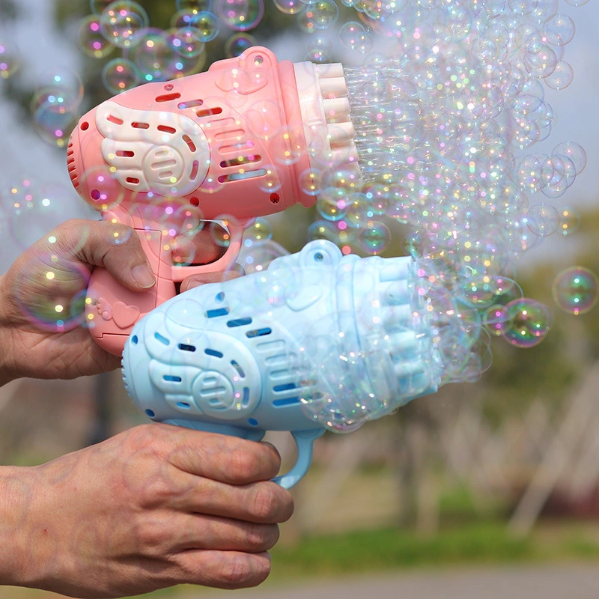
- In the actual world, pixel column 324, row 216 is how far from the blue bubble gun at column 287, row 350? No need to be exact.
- Straight line: 0.17 metres.
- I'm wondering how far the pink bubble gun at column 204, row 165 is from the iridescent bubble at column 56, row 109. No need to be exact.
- Around 0.14 metres, point to point.
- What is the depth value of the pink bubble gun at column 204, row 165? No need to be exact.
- The pink bubble gun at column 204, row 165 sits about 0.71 metres away.
